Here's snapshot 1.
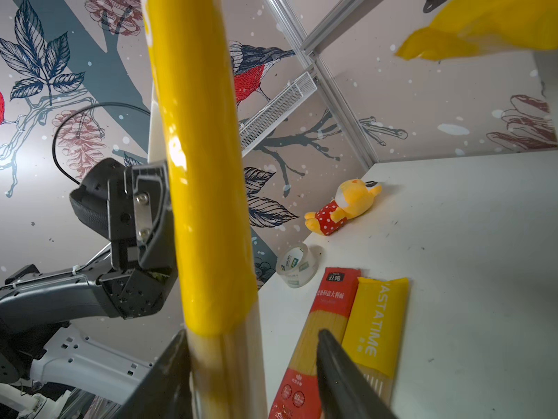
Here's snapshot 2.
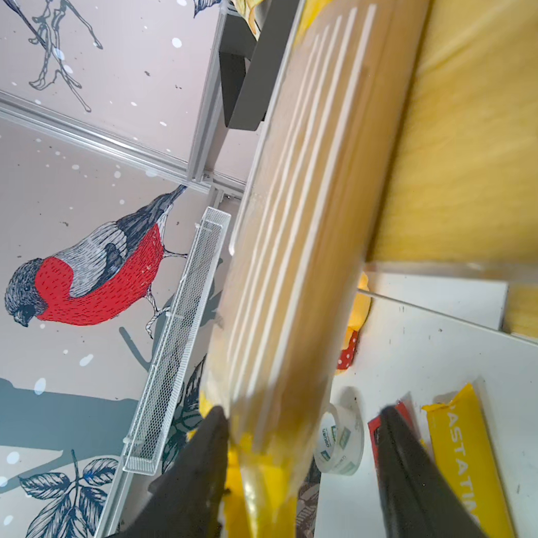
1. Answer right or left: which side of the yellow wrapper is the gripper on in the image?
left
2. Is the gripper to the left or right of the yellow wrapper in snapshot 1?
left
